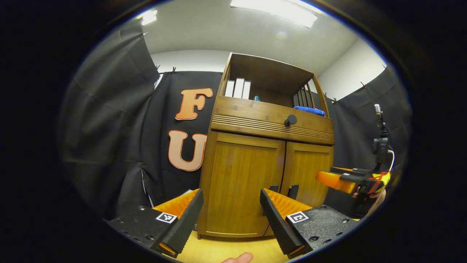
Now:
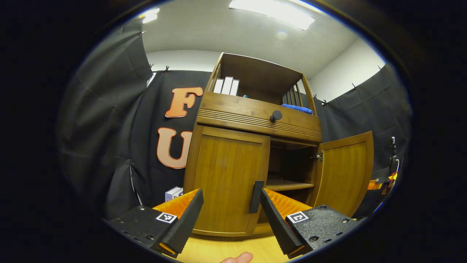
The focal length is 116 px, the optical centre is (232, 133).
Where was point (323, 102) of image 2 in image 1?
[333, 100]
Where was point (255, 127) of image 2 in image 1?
[270, 132]
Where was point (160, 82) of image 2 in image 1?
[168, 83]
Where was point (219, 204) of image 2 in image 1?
[234, 208]
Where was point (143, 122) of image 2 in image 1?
[153, 125]
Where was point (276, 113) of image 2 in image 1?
[291, 118]
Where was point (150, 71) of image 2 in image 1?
[157, 73]
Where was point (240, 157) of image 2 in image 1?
[255, 163]
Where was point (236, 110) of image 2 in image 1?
[250, 115]
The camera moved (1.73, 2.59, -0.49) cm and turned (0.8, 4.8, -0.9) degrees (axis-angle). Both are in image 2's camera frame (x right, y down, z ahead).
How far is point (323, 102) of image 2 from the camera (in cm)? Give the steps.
Same point in image 1: (333, 100)
Lens distortion: too large to triangulate
Estimated depth ~ 104.1 cm
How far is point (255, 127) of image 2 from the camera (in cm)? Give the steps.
Same point in image 1: (270, 132)
Lens distortion: small
Without the rotation = (270, 132) rotated by (-0.8, -4.8, 0.9) degrees = (260, 134)
Parallax in y = 134 - 127 = 7 px, too small to triangulate
Estimated depth ~ 39.6 cm
